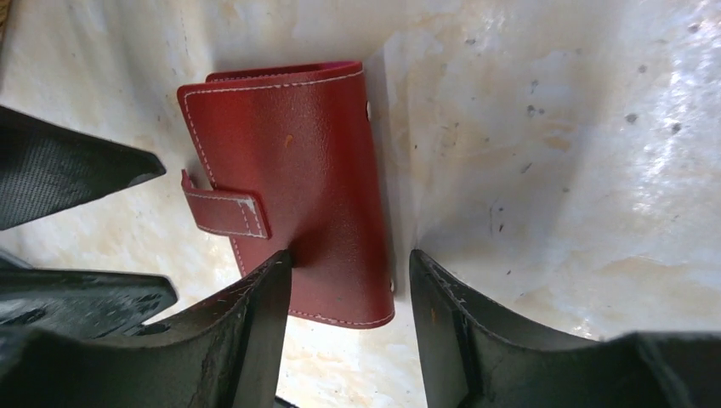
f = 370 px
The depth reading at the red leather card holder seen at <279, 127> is 12 cm.
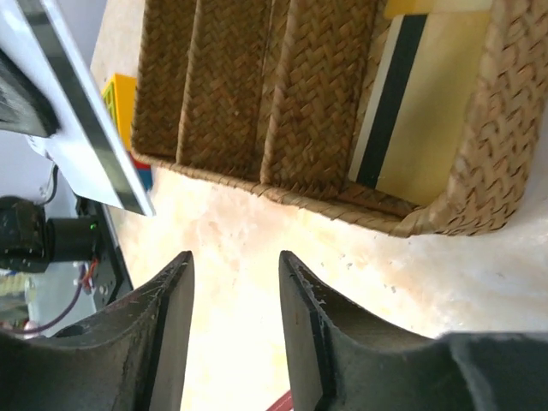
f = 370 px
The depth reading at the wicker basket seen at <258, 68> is 26 cm.
